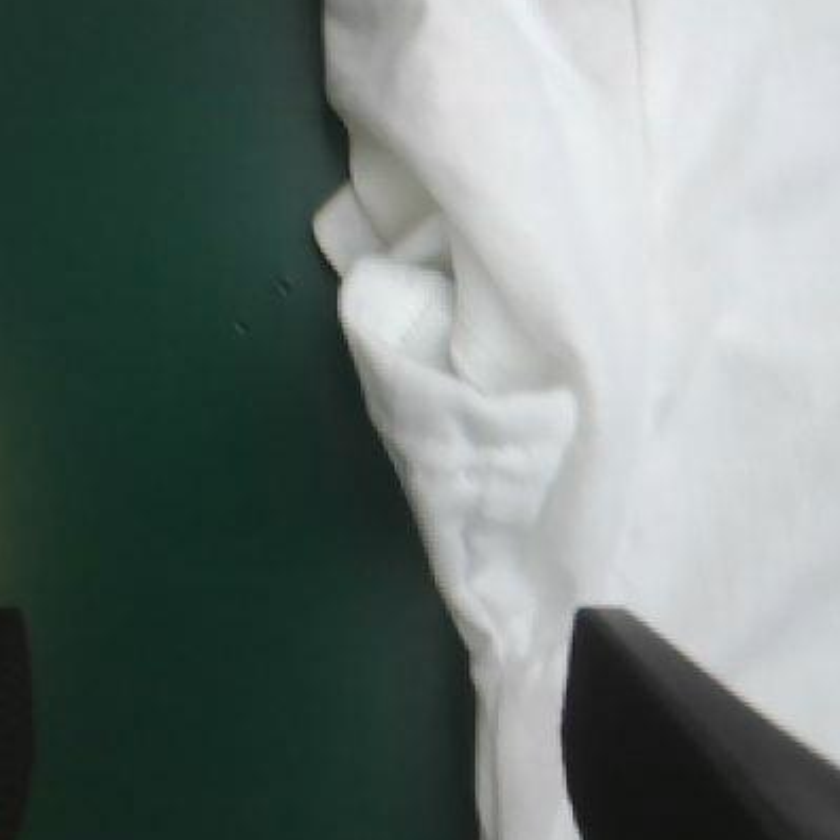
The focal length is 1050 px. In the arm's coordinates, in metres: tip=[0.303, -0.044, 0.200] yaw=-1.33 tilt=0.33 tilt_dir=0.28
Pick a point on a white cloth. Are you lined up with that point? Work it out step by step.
White cloth: at (650, 234)
Going straight down, the gripper lands at: (307, 526)
Error right in the picture ≈ 0.079 m
Error up in the picture ≈ 0.064 m
Picture right, in the arm's axes = (cos(yaw), sin(yaw)) = (cos(-1.33), sin(-1.33)) = (0.238, -0.971)
Picture up, in the arm's axes = (-sin(yaw), cos(yaw)) = (0.971, 0.238)
Move = error right * picture right + error up * picture up = 0.079 * (0.238, -0.971) + 0.064 * (0.971, 0.238) = (0.081, -0.061) m
Goal = tip + move = (0.303, -0.044) + (0.081, -0.061) = (0.384, -0.105) m
Distance to move = sqrt(0.081^2 + (-0.061)^2) = 0.101 m
Lined up (within 0.02 m)? 0.101 >= 0.02, so no
